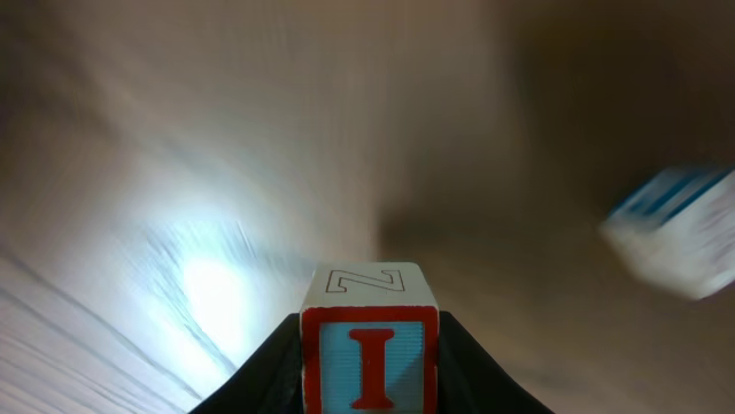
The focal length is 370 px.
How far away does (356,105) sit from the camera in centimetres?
13.8

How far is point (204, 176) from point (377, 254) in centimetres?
7.2

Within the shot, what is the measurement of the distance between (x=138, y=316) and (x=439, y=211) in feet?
0.410

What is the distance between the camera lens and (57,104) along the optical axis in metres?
0.135

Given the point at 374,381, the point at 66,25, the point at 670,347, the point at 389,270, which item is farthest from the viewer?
the point at 670,347

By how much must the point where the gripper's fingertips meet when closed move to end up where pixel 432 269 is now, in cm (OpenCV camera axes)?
(2.7, -1.0, 5.1)

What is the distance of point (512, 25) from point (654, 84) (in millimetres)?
59

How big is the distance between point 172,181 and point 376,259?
3.24 inches

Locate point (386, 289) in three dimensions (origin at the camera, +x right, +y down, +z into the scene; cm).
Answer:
(0.6, 2.2, 9.8)

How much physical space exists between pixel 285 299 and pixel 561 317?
11.1 centimetres

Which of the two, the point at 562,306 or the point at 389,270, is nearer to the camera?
the point at 389,270

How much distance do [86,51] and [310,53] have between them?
0.081m

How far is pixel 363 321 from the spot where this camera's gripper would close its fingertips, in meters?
0.009

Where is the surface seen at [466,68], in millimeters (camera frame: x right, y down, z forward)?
(38, -50, 137)

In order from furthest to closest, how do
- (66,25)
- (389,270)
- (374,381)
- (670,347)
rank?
1. (670,347)
2. (66,25)
3. (389,270)
4. (374,381)

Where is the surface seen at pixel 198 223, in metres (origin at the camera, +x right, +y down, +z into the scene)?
(-0.063, 0.007, 0.141)

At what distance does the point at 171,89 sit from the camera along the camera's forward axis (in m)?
0.135

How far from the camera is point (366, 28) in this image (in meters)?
0.135

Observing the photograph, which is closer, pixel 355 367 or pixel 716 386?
pixel 355 367

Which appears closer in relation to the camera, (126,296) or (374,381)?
(374,381)

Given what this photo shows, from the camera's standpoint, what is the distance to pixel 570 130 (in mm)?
141

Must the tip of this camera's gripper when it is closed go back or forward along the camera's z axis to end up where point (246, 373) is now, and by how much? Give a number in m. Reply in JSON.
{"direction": "back", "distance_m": 0.028}

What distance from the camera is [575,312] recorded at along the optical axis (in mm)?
150

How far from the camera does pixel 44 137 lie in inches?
5.36

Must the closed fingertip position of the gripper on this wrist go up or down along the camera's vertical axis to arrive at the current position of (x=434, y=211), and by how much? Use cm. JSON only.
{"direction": "up", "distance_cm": 3.3}

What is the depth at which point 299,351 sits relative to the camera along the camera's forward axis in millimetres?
84

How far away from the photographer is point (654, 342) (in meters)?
0.152
